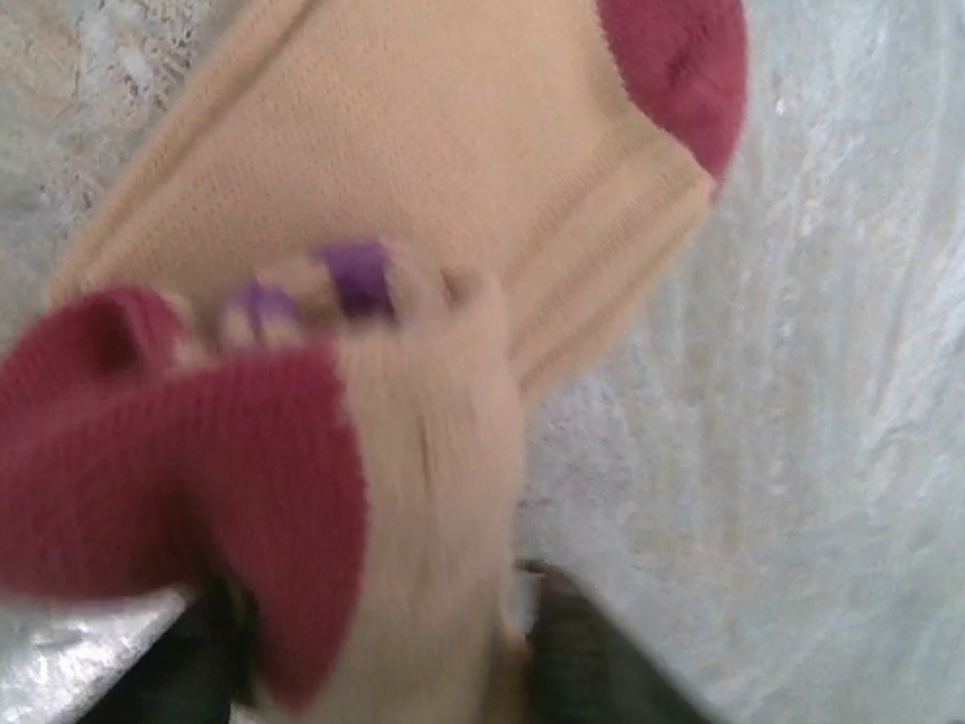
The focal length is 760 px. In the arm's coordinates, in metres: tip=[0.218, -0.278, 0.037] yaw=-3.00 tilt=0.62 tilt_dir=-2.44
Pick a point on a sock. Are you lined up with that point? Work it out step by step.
Sock: at (487, 76)
Where the gripper would land if lowered vertically: (386, 613)
Gap right in the image ≈ 0.034 m
Gap up in the image ≈ 0.072 m
Image right, in the arm's axes = (cos(yaw), sin(yaw)) = (cos(-3.00), sin(-3.00)) = (-0.990, -0.141)
Image up, in the arm's axes = (-sin(yaw), cos(yaw)) = (0.141, -0.990)
Move = gap right · image right + gap up · image up = 0.034 · (-0.990, -0.141) + 0.072 · (0.141, -0.990) = (-0.024, -0.076) m
New position = tip + move = (0.218, -0.278) + (-0.024, -0.076) = (0.194, -0.354) m
Length of the move = √((-0.024)² + (-0.076)²) = 0.080 m
Lined up (within 0.02 m)? 0.080 ≥ 0.02, so no
